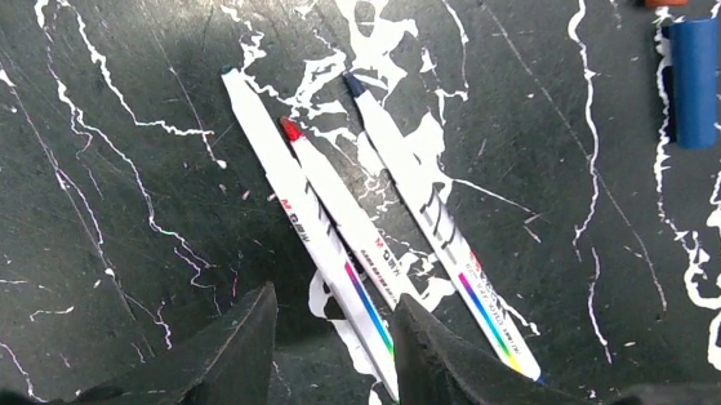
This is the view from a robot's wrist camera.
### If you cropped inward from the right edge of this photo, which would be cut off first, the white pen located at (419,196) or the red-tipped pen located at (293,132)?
The white pen

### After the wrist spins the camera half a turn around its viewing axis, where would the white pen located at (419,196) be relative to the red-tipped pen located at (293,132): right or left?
Left

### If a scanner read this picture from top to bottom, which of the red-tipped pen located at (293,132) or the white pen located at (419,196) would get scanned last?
The white pen

